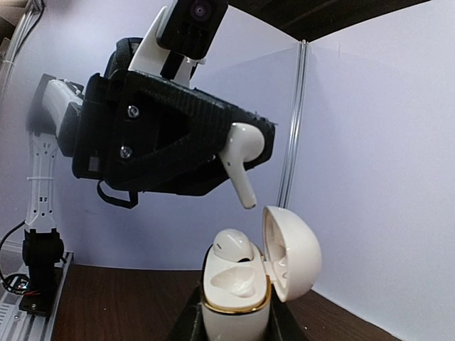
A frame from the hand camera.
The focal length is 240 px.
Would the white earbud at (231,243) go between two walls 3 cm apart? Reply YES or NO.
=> YES
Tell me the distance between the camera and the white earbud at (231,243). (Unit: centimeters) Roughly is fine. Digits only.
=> 8
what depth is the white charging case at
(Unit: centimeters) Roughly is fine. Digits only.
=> 6
